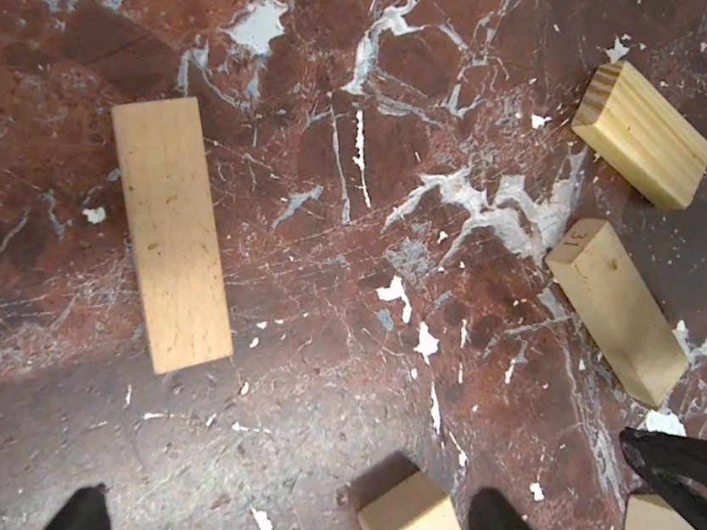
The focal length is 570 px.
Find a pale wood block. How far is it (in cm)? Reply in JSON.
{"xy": [598, 278], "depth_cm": 22.5}
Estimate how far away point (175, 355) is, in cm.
17.1
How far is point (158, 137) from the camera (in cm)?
16.7
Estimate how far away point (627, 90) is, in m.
0.227
